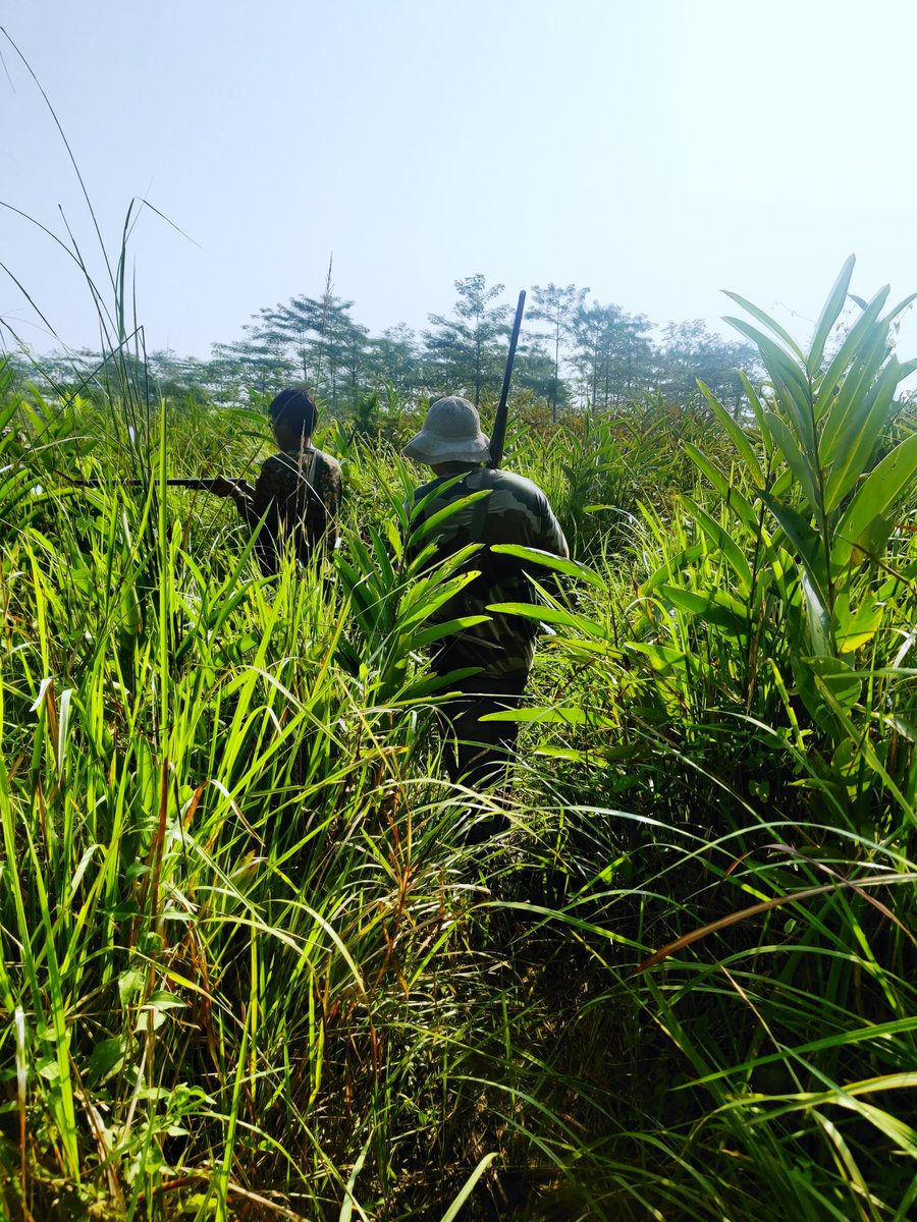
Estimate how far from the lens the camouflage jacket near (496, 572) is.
341.6 cm.
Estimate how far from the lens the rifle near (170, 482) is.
412.1 cm.
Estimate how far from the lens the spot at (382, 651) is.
251.9 cm.
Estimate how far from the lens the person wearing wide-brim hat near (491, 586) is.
341.8 cm.
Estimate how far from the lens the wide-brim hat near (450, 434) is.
347.8 cm.
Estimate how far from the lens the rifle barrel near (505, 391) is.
378.9 cm.
